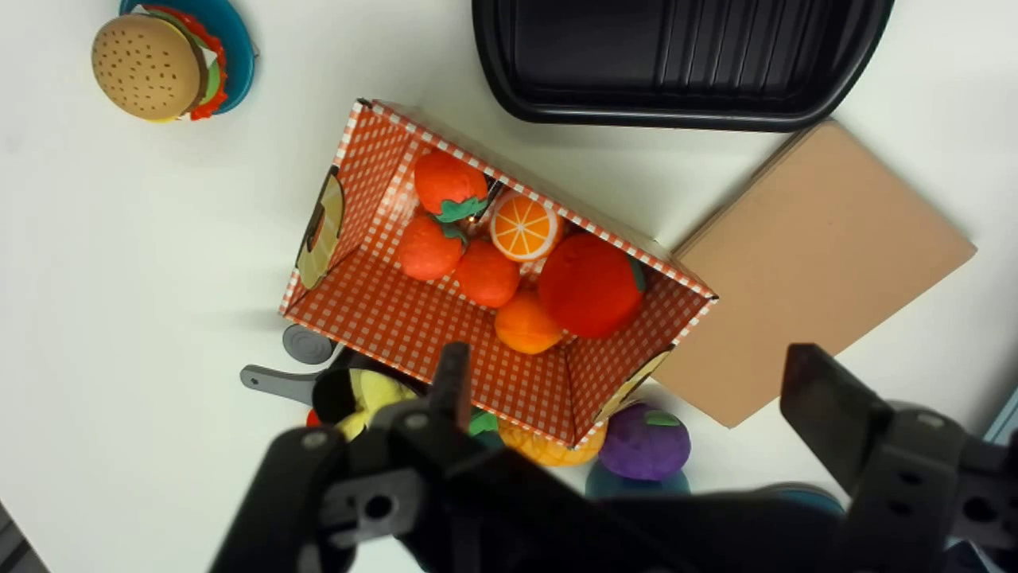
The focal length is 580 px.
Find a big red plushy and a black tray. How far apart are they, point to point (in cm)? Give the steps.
Big red plushy: at (589, 286), depth ≈ 42.3 cm
Black tray: at (601, 52), depth ≈ 41.0 cm
Difference in the image plane ≈ 16.5 cm
Depth difference = 42.3 - 41.0 = 1.3 cm
Total distance = √(difference in the image plane² + depth difference²) = √(16.5² + 1.3²) = 16.6 cm
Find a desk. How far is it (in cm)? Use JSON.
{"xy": [127, 270], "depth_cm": 54.5}
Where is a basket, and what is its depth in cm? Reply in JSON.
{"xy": [402, 309], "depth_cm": 48.4}
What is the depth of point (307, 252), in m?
0.393
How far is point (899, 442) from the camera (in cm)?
10.7
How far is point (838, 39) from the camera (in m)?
0.380
